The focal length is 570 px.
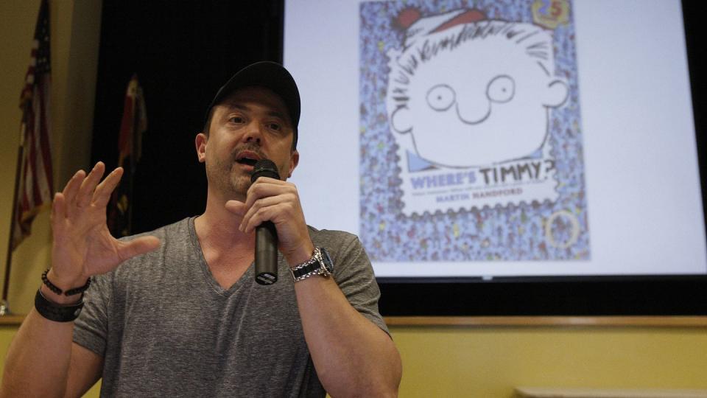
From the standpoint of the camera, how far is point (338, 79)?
229cm

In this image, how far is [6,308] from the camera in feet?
7.44

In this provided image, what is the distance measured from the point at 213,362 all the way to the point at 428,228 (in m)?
1.13

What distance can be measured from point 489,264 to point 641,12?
3.64ft

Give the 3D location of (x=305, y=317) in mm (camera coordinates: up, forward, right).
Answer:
(-218, 1049, -89)

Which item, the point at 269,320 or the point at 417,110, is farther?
the point at 417,110

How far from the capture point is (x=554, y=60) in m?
2.15

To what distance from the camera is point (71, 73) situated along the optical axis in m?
2.62

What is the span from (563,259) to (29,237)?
224 centimetres

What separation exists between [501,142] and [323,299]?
1297 mm

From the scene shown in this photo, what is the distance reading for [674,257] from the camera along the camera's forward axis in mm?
1938

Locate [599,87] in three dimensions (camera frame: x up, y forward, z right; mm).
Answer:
(412, 2096, 909)

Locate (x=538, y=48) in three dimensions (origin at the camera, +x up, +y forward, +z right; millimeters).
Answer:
(575, 2168, 707)

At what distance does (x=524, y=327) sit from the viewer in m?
1.72

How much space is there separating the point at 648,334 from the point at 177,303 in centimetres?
134

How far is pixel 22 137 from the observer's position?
2.46 meters

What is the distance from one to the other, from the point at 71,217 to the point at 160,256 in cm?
28

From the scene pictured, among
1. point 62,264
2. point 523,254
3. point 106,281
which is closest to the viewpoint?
point 62,264

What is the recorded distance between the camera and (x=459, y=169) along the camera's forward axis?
213cm

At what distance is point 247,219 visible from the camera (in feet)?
3.19

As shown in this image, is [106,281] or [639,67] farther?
[639,67]

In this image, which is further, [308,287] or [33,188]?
[33,188]

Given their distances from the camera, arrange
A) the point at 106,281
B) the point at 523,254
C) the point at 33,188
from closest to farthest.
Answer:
the point at 106,281
the point at 523,254
the point at 33,188
